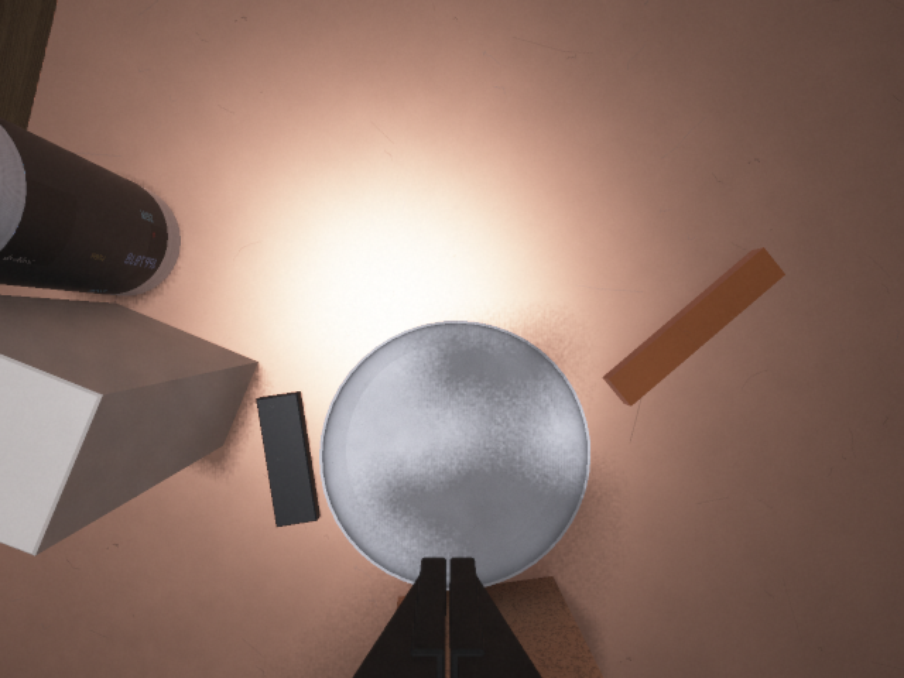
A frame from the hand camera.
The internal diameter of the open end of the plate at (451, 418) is 14.8 centimetres.
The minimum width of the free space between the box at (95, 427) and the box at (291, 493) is 0.9 centimetres.
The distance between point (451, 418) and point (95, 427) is 18.1 centimetres.
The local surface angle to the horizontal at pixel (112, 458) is 90°.
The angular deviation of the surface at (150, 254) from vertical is 0°.
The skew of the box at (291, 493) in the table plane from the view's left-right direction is 82°.
